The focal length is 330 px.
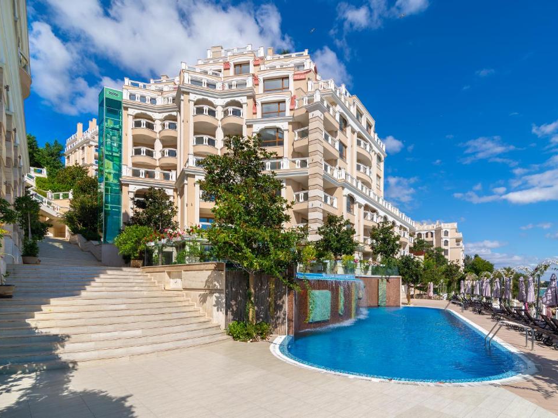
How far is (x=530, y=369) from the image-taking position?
916 centimetres

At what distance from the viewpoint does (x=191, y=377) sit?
8.16 metres

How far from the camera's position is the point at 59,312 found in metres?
10.8

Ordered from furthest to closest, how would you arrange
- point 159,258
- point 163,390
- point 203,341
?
1. point 159,258
2. point 203,341
3. point 163,390

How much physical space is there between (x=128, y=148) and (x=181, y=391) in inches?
1162

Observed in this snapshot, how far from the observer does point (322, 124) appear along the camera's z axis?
2890cm

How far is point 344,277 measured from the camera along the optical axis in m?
23.5

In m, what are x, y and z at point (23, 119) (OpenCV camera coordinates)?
(-16.53, -5.82, 21.42)

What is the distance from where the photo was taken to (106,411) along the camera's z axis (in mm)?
6154

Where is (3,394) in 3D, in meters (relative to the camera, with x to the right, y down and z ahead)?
(-5.55, 3.74, 6.68)

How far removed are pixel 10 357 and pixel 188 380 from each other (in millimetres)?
4534

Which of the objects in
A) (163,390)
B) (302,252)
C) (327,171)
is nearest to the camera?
(163,390)

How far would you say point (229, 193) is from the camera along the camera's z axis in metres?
12.2

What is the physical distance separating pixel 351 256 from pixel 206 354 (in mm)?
17473

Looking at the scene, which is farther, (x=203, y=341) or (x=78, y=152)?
(x=78, y=152)

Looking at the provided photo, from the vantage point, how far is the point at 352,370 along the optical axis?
392 inches

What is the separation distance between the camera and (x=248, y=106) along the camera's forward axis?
104 ft

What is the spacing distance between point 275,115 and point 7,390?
28329mm

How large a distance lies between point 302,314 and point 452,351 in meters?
6.27

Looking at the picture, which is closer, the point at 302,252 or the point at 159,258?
the point at 302,252

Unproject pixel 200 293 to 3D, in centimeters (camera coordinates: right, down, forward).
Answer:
(-327, 349, 1386)

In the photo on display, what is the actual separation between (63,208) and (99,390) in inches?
1462

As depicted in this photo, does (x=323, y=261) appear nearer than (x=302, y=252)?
No
